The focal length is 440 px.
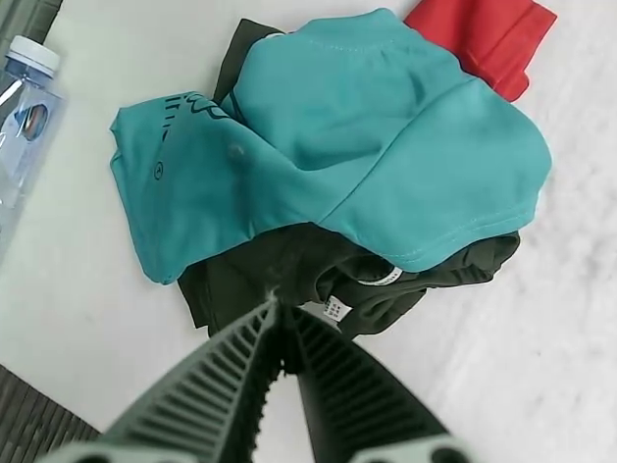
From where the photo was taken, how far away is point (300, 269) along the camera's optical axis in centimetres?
25.4

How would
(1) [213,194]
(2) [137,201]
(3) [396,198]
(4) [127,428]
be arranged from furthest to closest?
(2) [137,201] > (1) [213,194] > (3) [396,198] > (4) [127,428]

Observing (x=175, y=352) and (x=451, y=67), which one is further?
(x=175, y=352)

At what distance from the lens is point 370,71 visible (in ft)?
0.815

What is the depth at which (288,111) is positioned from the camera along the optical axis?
24.1 centimetres

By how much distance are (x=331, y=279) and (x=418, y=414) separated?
0.585ft

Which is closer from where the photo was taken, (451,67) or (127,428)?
(127,428)

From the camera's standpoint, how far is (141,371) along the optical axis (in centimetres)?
32.3

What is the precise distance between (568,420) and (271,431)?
0.181 metres

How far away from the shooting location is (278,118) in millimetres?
241

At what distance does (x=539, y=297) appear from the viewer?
0.263 m

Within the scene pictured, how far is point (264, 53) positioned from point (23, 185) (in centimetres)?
24.7

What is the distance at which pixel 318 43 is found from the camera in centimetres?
24.5

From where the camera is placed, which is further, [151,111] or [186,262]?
[151,111]

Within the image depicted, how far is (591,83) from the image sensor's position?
10.47 inches

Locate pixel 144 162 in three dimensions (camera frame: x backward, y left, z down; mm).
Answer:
(-318, 117, -49)

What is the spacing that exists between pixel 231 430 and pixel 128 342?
277 mm

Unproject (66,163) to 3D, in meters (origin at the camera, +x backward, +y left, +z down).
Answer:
(-0.356, 0.193, -0.054)

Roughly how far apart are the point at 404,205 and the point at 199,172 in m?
0.116

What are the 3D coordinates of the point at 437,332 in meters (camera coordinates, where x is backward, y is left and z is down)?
(-0.276, -0.081, 0.063)

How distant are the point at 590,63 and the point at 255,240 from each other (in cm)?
22.7

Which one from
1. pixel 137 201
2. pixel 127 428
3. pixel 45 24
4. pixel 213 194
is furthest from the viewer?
pixel 45 24

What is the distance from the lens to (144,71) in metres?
0.344
